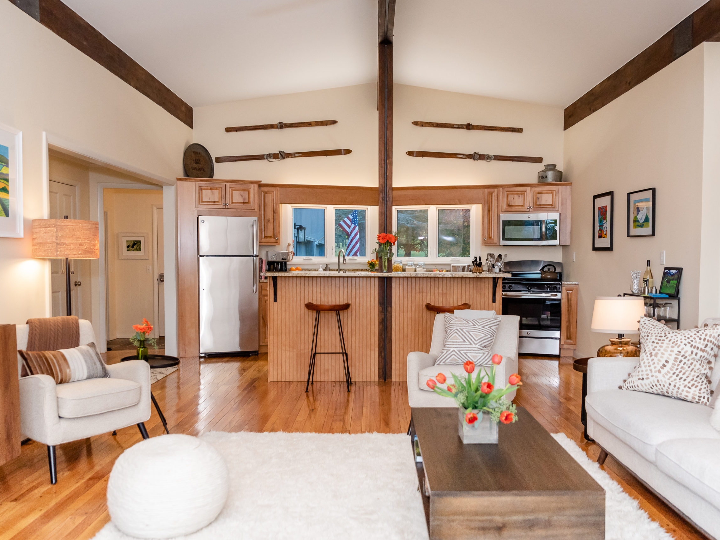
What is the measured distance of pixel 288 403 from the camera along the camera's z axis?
4.03m

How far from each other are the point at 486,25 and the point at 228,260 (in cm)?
374

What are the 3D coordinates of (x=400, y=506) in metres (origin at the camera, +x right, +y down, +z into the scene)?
(0.19, 1.09, 2.29)

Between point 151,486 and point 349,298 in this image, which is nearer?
point 151,486

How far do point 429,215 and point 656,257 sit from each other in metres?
3.07

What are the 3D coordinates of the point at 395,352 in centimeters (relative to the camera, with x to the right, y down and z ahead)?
(35, 80, 486)

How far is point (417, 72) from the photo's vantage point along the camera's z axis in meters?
6.19

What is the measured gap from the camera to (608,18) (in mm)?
4054

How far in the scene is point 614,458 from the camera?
2768 mm

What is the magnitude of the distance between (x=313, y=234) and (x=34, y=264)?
3.80m

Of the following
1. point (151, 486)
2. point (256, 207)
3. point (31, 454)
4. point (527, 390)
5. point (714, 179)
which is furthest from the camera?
point (256, 207)

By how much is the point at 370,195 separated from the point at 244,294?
2142 mm

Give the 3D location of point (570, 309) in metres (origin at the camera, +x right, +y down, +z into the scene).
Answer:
(2.51, 0.47, 5.98)

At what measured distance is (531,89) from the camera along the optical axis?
6.05 metres

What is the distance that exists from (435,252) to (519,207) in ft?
4.05

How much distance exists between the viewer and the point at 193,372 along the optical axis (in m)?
5.17

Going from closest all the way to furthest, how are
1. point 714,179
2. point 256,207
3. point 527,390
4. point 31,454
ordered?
point 31,454, point 714,179, point 527,390, point 256,207

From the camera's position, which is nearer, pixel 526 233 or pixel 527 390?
pixel 527 390

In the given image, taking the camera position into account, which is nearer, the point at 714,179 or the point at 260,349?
the point at 714,179

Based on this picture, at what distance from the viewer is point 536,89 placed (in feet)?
19.7

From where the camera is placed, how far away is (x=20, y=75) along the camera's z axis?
3240 mm

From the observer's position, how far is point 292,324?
15.7 ft

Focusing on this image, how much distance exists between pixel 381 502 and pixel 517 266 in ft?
15.7
